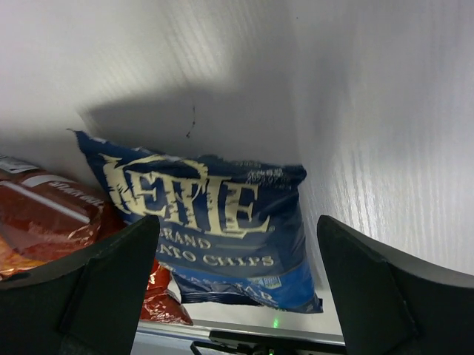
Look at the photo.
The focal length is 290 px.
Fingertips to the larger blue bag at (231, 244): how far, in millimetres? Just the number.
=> 16
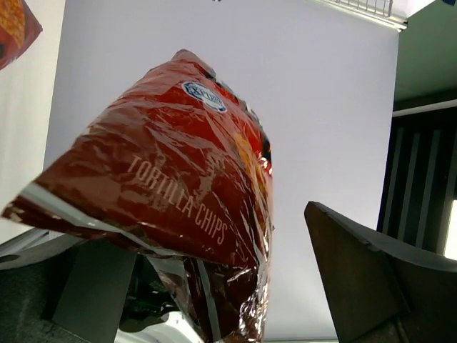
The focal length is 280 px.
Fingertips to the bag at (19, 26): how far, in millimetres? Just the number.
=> 316
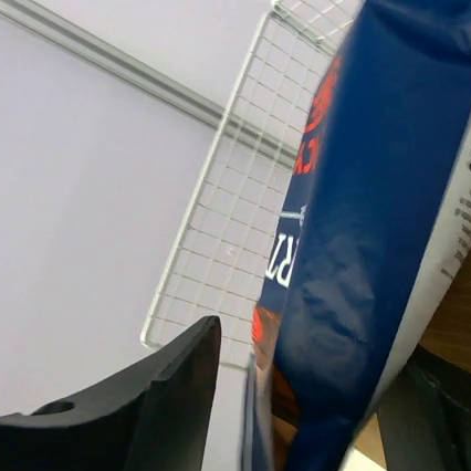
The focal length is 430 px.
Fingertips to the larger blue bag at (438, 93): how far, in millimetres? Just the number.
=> 88
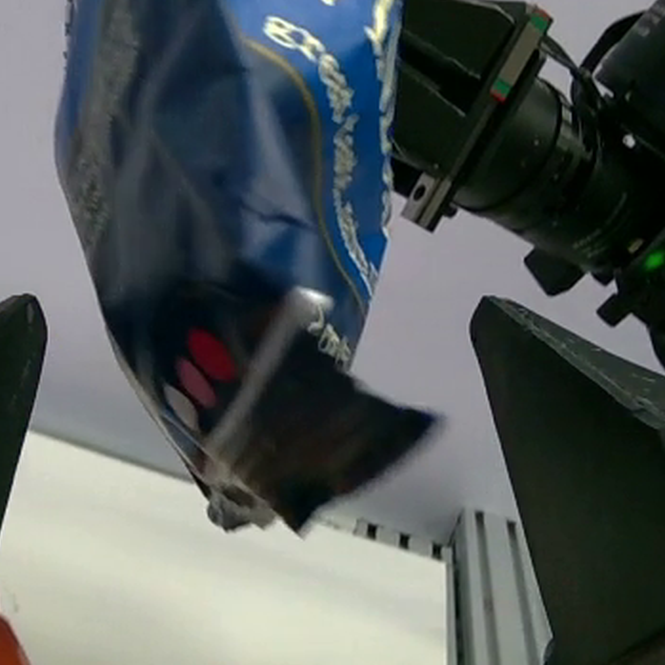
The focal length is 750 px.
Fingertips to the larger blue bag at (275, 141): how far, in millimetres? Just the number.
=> 89
